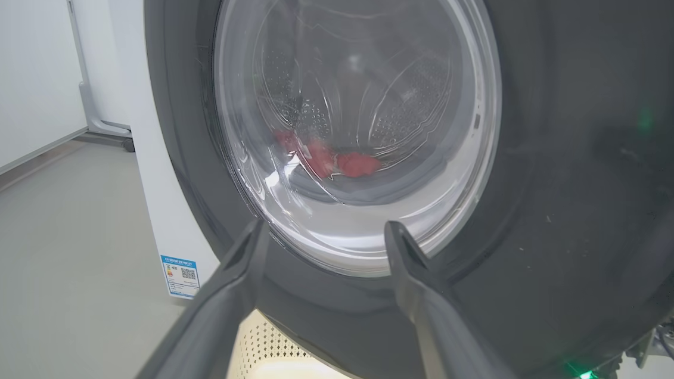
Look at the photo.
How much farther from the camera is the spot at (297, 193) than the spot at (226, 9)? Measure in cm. 11.1 cm.
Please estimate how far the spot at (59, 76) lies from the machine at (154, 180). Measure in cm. 82.4 cm.
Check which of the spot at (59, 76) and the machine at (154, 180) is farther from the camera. The spot at (59, 76).
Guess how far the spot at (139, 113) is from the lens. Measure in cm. 36.2 cm.
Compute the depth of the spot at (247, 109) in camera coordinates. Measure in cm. 39.0 cm.
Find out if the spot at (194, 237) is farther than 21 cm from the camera Yep.
